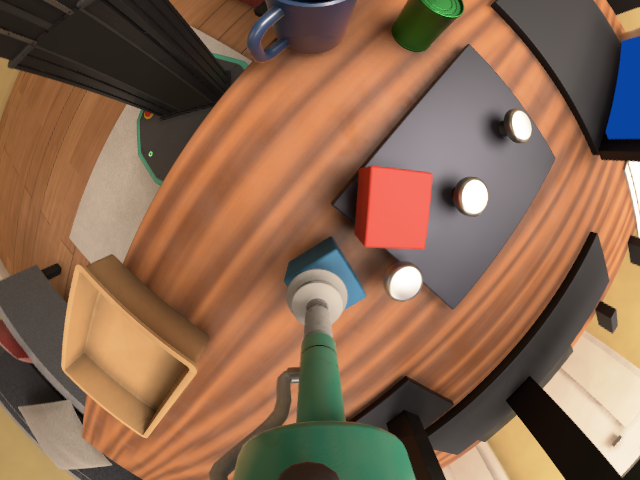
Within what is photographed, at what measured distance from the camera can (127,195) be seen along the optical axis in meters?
1.039

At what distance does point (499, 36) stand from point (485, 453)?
7.409ft

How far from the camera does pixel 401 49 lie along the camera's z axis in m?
0.206

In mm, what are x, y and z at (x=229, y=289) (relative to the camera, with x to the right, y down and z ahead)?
(-94, 52, 255)

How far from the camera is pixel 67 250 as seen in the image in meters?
1.101

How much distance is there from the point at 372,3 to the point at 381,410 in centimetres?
49.0

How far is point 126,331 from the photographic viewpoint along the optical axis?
261 mm

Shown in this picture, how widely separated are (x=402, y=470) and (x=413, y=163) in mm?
227

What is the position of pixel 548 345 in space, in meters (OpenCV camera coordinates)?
(0.376, 0.174, 0.284)

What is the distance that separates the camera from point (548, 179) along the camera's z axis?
0.241m

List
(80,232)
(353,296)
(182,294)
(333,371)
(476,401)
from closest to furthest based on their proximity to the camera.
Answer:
(333,371)
(353,296)
(182,294)
(476,401)
(80,232)

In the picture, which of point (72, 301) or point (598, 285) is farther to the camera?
point (598, 285)

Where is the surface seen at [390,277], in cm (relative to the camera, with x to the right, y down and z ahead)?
(5.9, 3.2, 21.2)

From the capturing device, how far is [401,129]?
212mm

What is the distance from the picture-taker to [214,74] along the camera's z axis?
0.616 metres

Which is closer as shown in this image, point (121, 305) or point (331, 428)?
point (331, 428)

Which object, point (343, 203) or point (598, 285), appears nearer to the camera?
point (343, 203)

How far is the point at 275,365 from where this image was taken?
0.279 m

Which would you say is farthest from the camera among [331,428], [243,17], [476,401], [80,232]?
[80,232]

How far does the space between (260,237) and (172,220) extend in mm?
97

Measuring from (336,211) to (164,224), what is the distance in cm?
17.8

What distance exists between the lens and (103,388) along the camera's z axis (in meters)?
0.252

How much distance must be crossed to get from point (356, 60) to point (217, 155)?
0.164 metres
